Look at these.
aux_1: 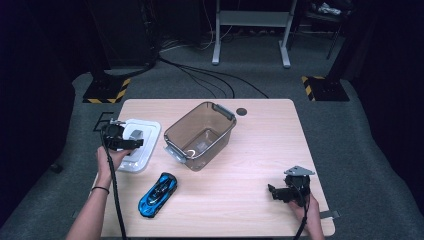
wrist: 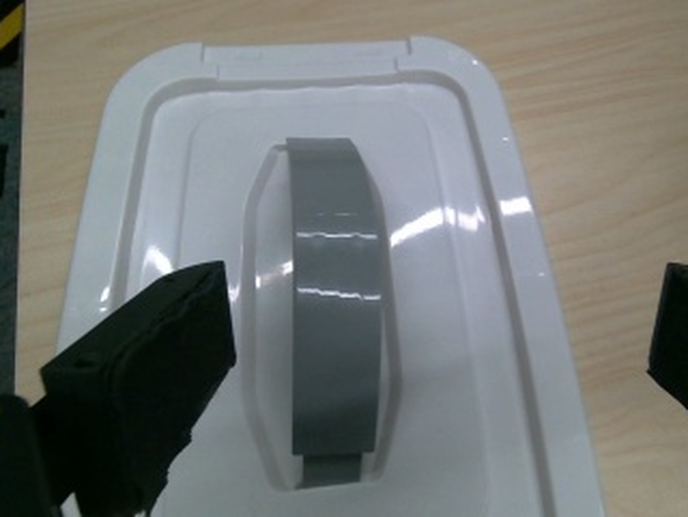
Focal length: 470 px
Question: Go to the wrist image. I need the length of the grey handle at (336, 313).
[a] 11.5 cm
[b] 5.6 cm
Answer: a

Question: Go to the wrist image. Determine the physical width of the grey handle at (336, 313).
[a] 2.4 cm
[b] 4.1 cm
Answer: a

